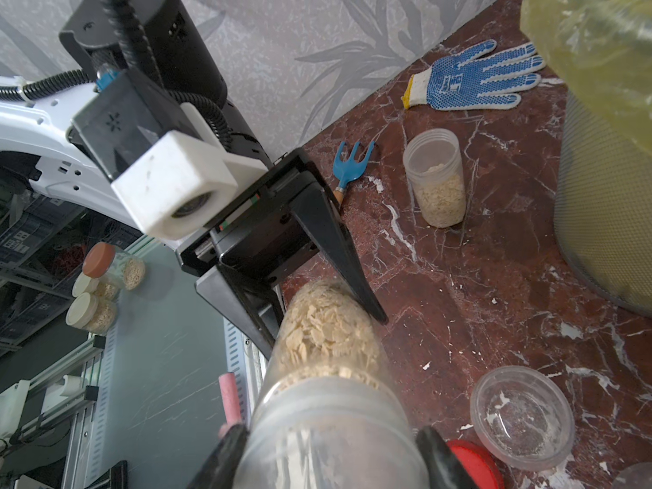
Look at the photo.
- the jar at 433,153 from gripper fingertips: 353 millimetres.
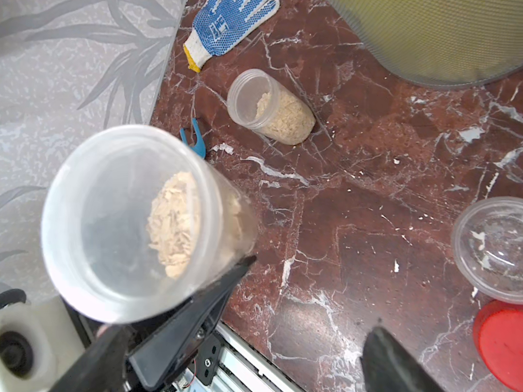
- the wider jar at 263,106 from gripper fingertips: 316 millimetres.
